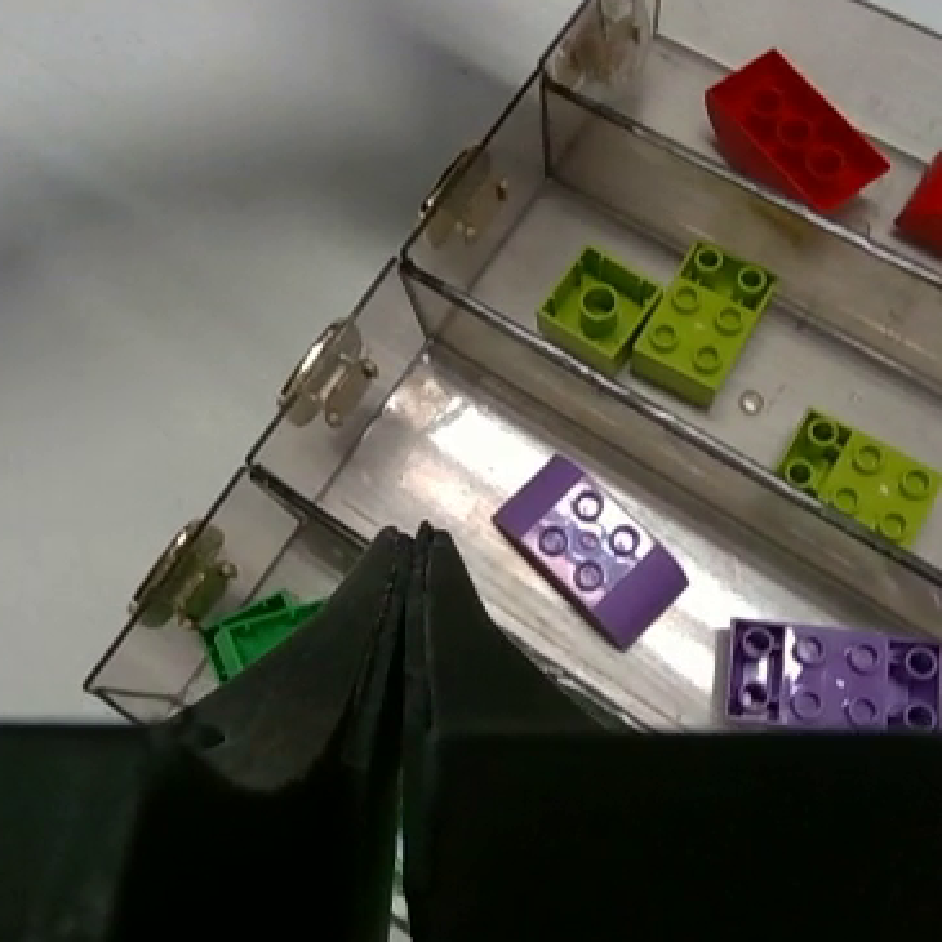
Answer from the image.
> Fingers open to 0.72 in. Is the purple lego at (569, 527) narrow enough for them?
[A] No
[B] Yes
[A] No
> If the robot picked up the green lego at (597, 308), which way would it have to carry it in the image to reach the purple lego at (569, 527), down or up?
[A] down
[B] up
[A] down
